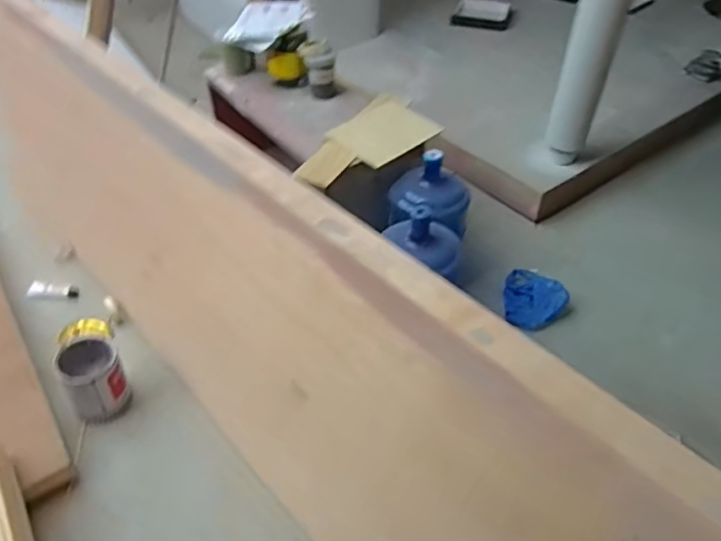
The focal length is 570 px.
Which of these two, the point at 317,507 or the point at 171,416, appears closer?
the point at 317,507

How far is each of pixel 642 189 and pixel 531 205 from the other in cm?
37.9

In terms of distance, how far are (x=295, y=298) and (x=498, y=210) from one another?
1312mm

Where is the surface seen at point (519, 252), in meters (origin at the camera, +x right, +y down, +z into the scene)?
(0.598, -0.068, 2.156)

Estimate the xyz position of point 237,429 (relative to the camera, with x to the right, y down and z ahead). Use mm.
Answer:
(-309, 400, 1429)

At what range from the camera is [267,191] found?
1.000 meters

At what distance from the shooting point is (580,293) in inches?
78.47

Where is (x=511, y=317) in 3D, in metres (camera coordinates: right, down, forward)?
(0.495, 0.153, 1.875)

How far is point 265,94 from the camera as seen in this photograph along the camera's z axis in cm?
204.9

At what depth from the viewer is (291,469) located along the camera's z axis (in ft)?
4.205

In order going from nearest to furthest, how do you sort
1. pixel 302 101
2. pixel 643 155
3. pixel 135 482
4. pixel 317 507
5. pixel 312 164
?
pixel 317 507 < pixel 135 482 < pixel 312 164 < pixel 302 101 < pixel 643 155

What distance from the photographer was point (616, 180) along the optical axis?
2.221 m

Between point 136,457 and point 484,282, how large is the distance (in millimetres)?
1349

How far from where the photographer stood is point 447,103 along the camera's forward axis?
2.555m

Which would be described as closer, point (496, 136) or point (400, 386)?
point (400, 386)

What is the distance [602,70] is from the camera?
1.972 m

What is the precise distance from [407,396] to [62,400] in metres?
1.085

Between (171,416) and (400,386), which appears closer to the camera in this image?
(400,386)

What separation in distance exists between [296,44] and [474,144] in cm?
77.3

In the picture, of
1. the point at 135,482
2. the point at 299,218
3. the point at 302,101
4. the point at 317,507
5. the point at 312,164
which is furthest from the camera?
the point at 302,101

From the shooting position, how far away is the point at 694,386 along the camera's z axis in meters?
1.719

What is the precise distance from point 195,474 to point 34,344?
0.885 metres

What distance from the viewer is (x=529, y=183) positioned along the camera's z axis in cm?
214.4
